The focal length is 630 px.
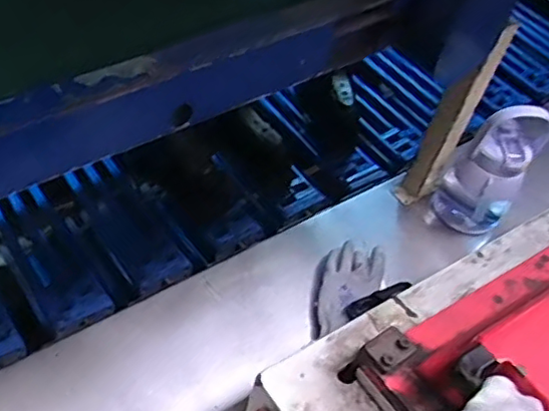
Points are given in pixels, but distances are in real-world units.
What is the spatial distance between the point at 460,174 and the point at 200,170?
1.418 feet

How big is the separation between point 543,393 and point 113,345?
1.748 feet

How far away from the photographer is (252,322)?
0.946 meters

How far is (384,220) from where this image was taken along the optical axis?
3.725ft

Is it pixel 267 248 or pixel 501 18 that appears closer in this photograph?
pixel 501 18

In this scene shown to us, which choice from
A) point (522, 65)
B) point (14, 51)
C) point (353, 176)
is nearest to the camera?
point (14, 51)

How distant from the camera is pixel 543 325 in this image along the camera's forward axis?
62.5cm

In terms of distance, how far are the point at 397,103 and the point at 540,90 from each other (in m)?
0.455

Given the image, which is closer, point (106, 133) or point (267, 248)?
point (106, 133)

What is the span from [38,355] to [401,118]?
0.863 m

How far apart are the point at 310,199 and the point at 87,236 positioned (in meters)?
0.469

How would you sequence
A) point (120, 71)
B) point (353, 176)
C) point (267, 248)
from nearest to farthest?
point (120, 71), point (267, 248), point (353, 176)

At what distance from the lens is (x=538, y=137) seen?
1039 mm

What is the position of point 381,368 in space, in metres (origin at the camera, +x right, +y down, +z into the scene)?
(0.112, 0.172, 0.675)

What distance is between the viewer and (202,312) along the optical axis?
36.67 inches

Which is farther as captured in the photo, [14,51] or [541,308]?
[14,51]

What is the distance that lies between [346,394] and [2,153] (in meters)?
0.440

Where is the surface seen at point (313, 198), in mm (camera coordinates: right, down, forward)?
(70, -11, 1176)

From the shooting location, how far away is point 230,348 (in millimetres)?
905

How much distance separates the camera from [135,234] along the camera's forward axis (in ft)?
3.790

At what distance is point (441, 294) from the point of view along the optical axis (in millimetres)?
827

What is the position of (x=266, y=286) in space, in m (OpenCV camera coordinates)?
(-0.013, 0.127, 0.997)

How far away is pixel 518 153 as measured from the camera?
1059mm
